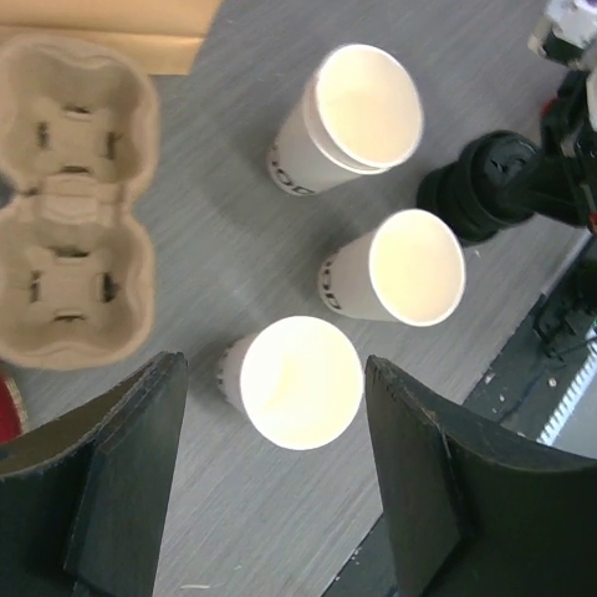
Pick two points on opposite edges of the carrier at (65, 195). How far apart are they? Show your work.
Actual span ≈ 21.6 cm
Endpoints: (60, 371), (70, 36)
Span in pixels = √((70 - 60)² + (371 - 36)²) = 335 px
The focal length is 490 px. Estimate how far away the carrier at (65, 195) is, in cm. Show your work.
Depth = focal length · actual span / span in pixels = 490 · 21.6 / 335 = 31.6 cm
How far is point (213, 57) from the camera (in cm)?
43.3
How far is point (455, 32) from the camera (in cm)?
55.0
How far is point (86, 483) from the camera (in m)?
0.072
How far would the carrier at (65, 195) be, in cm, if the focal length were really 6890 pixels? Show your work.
Depth = focal length · actual span / span in pixels = 6890 · 21.6 / 335 = 444.3 cm
